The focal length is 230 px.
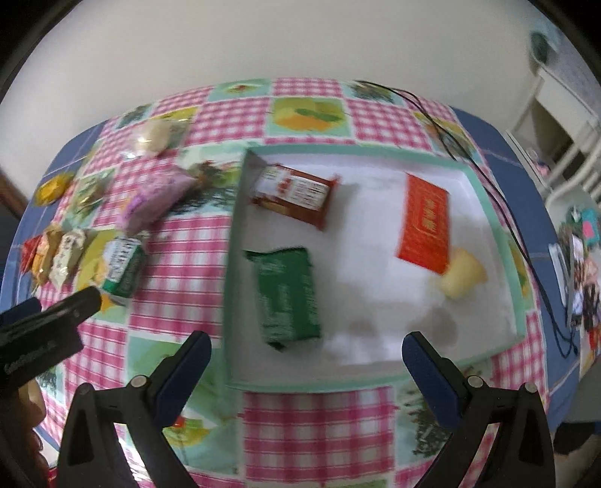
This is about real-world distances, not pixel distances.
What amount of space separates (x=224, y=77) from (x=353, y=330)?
50.4 cm

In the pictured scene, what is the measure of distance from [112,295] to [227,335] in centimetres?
12.6

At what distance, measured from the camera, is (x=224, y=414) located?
0.151 metres

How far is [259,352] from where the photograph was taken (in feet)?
0.571

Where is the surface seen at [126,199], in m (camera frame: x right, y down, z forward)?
(-0.242, -0.088, 0.236)

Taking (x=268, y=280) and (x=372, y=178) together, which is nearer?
(x=268, y=280)

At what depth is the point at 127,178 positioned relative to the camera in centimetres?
25.1

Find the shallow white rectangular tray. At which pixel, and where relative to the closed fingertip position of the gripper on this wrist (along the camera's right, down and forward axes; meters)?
[488, 212], offset (0.229, -0.101, 0.087)

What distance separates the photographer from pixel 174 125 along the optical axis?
0.289 m

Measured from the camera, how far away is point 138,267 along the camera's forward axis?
0.190 m

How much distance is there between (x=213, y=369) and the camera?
0.168 meters

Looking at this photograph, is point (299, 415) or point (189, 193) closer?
point (299, 415)

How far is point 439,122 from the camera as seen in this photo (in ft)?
1.046

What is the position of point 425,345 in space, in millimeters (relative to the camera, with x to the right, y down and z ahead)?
(54, 36, 88)

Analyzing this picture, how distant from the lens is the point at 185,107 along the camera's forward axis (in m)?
0.310

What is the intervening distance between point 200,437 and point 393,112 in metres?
0.503

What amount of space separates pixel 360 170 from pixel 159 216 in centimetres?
23.8

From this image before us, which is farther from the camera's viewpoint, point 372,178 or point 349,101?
point 349,101
